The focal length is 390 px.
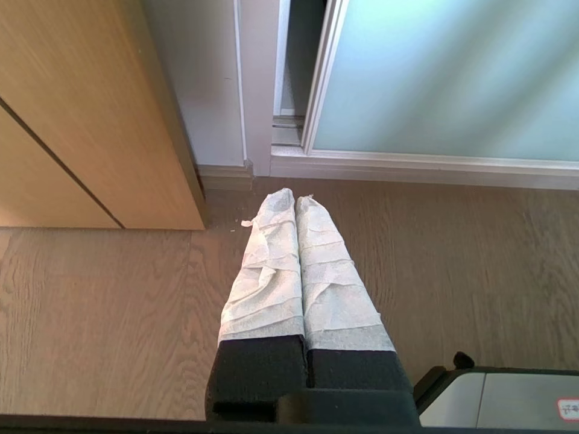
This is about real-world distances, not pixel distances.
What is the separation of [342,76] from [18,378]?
2.330ft

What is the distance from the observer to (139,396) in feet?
2.048

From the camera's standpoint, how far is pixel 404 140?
2.298ft

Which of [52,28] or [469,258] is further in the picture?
[469,258]

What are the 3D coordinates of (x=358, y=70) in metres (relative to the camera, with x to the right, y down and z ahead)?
(0.091, -0.197, 0.538)

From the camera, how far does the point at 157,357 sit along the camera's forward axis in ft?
2.125

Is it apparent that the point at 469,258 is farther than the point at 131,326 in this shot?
Yes

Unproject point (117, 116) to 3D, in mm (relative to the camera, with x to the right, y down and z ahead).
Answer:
(-174, -102, 382)

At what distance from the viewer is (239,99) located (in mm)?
554

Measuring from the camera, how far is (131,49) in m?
0.305

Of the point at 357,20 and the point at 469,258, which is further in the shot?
the point at 469,258

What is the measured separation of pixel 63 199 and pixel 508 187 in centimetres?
82.7

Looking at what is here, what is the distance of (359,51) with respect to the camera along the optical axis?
0.508m

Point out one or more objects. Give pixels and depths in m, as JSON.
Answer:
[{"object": "light wooden door", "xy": [18, 102], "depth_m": 0.357}]

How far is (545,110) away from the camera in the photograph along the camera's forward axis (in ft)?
2.044

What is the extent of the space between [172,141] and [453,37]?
14.06 inches

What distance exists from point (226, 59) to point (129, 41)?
0.183 m

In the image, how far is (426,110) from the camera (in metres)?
0.620
